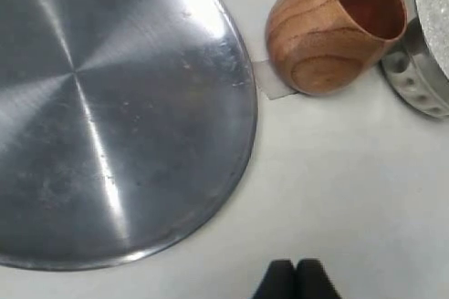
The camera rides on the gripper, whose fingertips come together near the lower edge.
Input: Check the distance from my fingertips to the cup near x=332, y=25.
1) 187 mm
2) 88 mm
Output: 1
